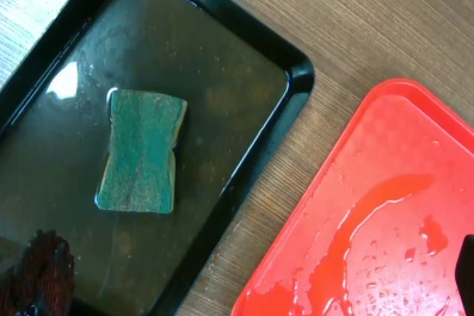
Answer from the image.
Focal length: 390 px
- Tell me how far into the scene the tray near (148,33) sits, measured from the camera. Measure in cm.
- 32.0cm
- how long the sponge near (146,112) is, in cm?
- 9.1cm
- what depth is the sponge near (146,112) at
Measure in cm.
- 29.3cm
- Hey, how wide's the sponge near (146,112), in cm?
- 4.6cm
